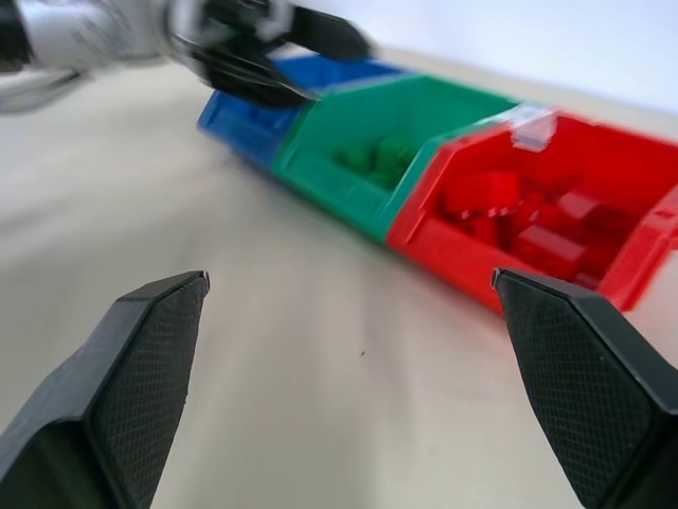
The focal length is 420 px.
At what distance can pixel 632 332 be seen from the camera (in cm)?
6.6

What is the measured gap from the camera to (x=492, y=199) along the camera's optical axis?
0.801ft

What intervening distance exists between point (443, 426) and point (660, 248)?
0.392 ft

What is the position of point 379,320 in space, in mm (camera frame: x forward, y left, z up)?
(227, -25, -37)

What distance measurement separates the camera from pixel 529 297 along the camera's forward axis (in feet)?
0.283

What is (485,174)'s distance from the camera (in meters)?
0.244

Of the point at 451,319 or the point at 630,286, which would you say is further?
the point at 451,319

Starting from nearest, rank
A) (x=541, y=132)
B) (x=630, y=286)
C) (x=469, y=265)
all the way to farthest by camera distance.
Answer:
1. (x=630, y=286)
2. (x=469, y=265)
3. (x=541, y=132)

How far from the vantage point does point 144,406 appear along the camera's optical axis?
6.7 cm

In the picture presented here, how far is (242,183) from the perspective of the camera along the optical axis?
358 millimetres

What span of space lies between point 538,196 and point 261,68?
0.637 feet

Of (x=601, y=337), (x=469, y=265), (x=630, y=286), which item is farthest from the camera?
(x=469, y=265)

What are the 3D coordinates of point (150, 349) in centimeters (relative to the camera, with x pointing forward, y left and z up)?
(7.0, 3.0, -1.6)

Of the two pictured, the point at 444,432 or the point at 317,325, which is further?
the point at 317,325

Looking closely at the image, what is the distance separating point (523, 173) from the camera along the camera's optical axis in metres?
0.301

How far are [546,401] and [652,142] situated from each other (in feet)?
0.884

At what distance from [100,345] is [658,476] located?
8.2 centimetres

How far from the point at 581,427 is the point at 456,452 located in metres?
0.111

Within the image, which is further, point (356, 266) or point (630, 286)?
point (356, 266)

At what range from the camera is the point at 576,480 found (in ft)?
0.231

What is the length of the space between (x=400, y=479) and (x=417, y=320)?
8.6 centimetres

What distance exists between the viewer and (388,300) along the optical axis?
239 millimetres

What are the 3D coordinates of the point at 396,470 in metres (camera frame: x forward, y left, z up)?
(0.161, -0.025, -0.084)
